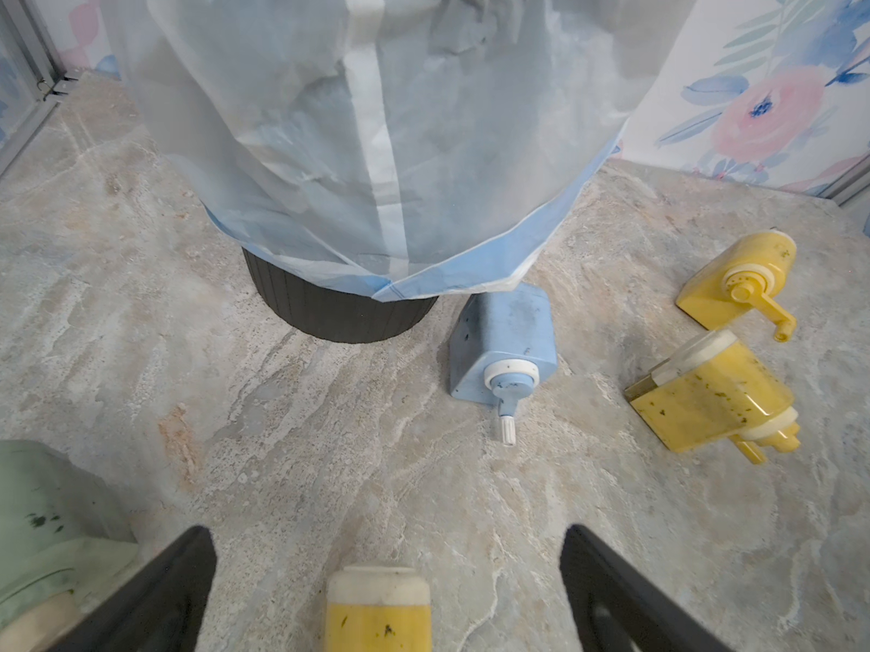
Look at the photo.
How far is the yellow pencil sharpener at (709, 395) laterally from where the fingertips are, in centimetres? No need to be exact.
right 24
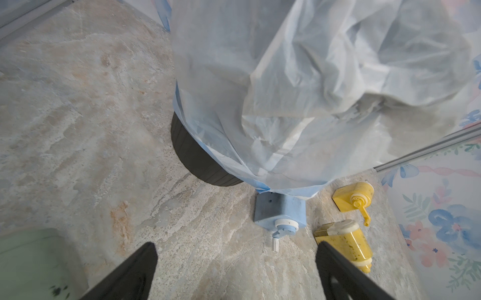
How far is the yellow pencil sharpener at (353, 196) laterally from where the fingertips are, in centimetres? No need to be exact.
right 30
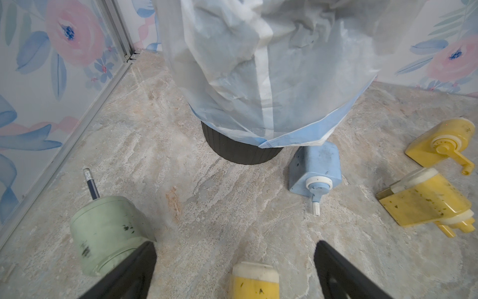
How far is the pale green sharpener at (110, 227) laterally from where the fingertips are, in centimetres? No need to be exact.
left 13
